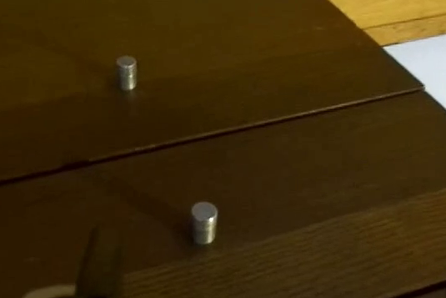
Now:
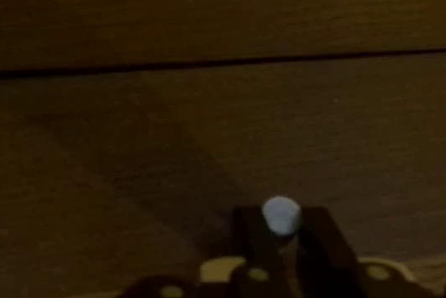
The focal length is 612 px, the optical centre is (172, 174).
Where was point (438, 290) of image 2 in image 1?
[314, 243]
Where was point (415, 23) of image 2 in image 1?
[273, 105]
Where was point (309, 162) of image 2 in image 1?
[221, 190]
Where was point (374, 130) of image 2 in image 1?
[258, 166]
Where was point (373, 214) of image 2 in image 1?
[266, 210]
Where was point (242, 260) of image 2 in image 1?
on the gripper
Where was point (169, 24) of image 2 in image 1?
[118, 132]
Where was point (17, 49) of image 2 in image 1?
[25, 161]
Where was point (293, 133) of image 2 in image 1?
[207, 177]
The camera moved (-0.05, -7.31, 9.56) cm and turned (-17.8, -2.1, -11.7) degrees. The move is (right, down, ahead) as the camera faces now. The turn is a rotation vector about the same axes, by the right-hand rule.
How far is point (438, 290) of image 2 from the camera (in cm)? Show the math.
Match in image 1: (314, 243)
Lens distortion: small
Corrected for the turn = (314, 243) rotated by (17.8, 2.1, 11.7) degrees = (341, 83)
Parallax in y = 83 - 290 = -207 px
Pixels from centre = 83 - 174 = -91 px
Depth = (focal length * move down - pixels from centre * move ahead) / parallax = (612 * (-7.31) - (-91) * 9.56) / (-207) = (-4473.72 - (-869.96)) / (-207) = -3603.76 / (-207) = 17.4 cm
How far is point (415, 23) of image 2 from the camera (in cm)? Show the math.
Match in image 1: (273, 105)
Lens distortion: small
Corrected for the turn = (273, 105) rotated by (17.8, 2.1, 11.7) degrees = (339, -74)
Parallax in y = -74 - 23 = -97 px
Pixels from centre = -74 - 174 = -248 px
Depth = (focal length * move down - pixels from centre * move ahead) / parallax = (612 * (-7.31) - (-248) * 9.56) / (-97) = (-4473.72 - (-2370.88)) / (-97) = -2102.84 / (-97) = 21.7 cm
